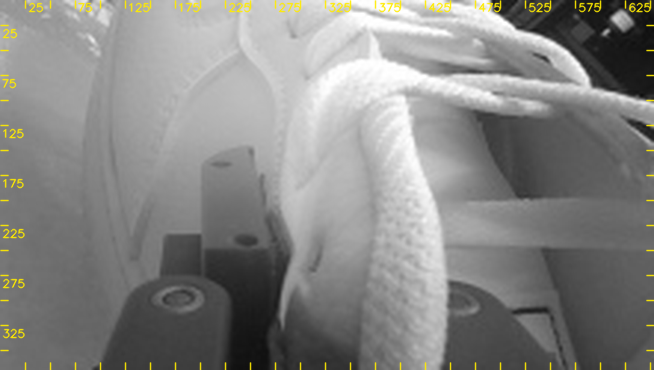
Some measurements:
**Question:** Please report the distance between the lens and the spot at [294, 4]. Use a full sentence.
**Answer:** Along the camera's viewing axis, the spot at [294, 4] is 137 mm out.

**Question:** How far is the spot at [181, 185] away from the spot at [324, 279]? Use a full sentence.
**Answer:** A straight line from the spot at [181, 185] to the spot at [324, 279] would be 62 mm long.

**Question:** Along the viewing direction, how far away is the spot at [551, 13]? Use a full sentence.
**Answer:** From the lens, the spot at [551, 13] is about 1370 mm away.

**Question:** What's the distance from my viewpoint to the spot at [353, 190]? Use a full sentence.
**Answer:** The spot at [353, 190] lies at roughly 88 mm from the camera.

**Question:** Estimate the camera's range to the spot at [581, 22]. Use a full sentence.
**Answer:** Seen from the camera, the spot at [581, 22] lies at a depth of 1376 mm.

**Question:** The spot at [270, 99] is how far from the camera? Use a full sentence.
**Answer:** The spot at [270, 99] sits 123 mm from the camera.

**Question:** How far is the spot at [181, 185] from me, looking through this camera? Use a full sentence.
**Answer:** The distance from the camera to the spot at [181, 185] comes out to 133 mm.

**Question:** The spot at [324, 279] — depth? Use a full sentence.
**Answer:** The camera is separated from the spot at [324, 279] by 81 mm.

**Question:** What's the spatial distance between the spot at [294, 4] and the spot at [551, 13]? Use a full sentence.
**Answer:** The actual distance between the spot at [294, 4] and the spot at [551, 13] is close to 1346 mm.

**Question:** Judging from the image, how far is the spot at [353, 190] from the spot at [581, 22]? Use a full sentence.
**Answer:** As the crow flies, the spot at [353, 190] to the spot at [581, 22] is 1417 mm.

